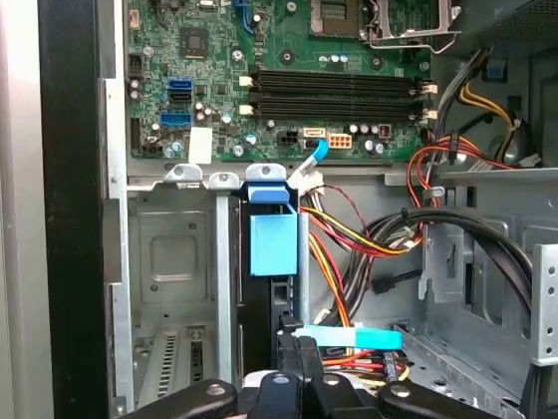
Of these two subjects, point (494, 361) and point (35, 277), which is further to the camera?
point (35, 277)

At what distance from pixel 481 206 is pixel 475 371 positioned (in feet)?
0.378

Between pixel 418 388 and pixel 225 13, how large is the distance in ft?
0.927

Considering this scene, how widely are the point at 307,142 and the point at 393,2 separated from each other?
135 mm

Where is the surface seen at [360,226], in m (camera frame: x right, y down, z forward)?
(0.070, 0.015, 0.342)

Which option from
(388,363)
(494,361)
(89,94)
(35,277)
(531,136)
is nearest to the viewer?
(89,94)

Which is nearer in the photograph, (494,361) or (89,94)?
(89,94)

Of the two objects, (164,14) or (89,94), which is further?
(164,14)

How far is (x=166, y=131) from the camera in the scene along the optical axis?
289mm

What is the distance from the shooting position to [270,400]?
10.3cm

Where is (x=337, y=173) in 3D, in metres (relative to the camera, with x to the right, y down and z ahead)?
(0.049, -0.031, 0.331)

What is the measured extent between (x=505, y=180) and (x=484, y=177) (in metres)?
0.015

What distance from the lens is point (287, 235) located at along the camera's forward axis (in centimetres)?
17.1

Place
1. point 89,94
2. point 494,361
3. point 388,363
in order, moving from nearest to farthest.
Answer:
point 89,94, point 388,363, point 494,361

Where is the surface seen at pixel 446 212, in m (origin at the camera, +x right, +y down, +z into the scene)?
(0.118, 0.002, 0.278)

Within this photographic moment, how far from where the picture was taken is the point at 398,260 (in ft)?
1.155

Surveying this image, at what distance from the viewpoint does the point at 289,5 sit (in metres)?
0.302

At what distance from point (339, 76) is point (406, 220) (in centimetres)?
12.4

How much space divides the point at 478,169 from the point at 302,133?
138 mm

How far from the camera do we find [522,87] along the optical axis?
361 mm

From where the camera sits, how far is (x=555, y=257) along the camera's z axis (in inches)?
7.62

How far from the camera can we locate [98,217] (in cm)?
13.9

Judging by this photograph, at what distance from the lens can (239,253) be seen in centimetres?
17.1
